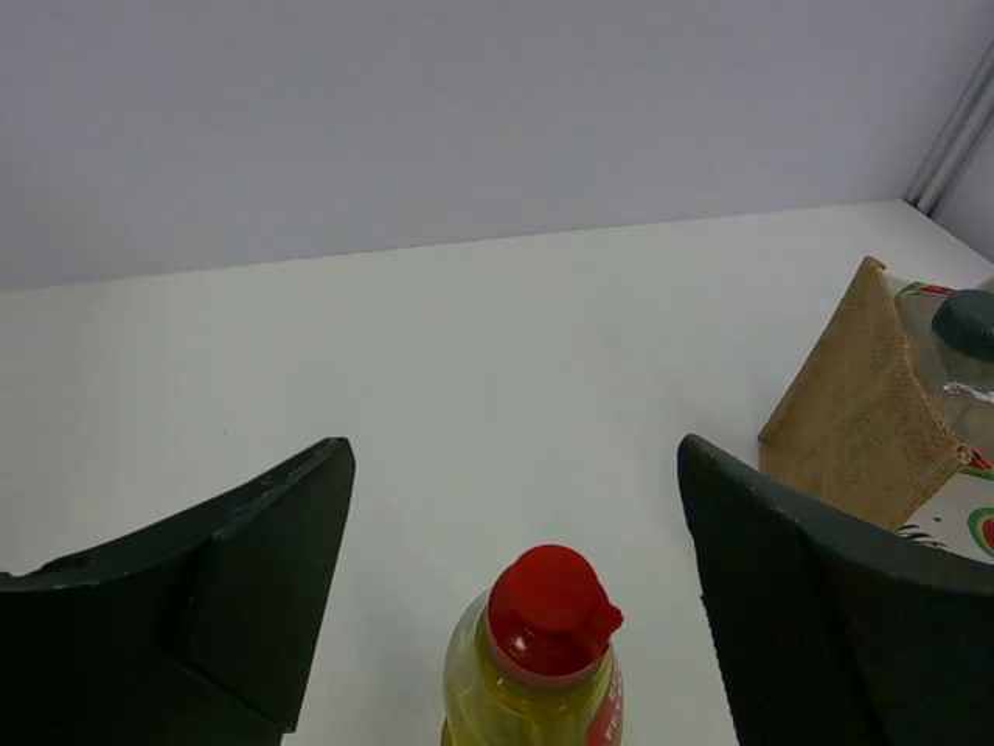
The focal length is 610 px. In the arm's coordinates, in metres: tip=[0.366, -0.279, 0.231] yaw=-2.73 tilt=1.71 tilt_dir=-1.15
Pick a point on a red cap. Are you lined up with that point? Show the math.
Red cap: pixel (553, 620)
Where the gripper would land, going straight down: (480, 739)
Offset right in the image ≈ 0.011 m
Offset up in the image ≈ -0.034 m, ignoring height (the point only appears above the landing spot because of the viewpoint)
Image right, in the arm's axes = (cos(yaw), sin(yaw)) = (cos(-2.73), sin(-2.73)) = (-0.916, -0.400)
Image up, in the arm's axes = (-sin(yaw), cos(yaw)) = (0.400, -0.916)
Move = offset right * image right + offset up * image up = 0.011 * (-0.916, -0.400) + (-0.034) * (0.400, -0.916) = (-0.024, 0.027) m
Target = tip + move = (0.366, -0.279) + (-0.024, 0.027) = (0.342, -0.252) m
Length of the move = sqrt((-0.024)^2 + 0.027^2) = 0.036 m
Lined up (within 0.02 m)? 0.036 >= 0.02, so no
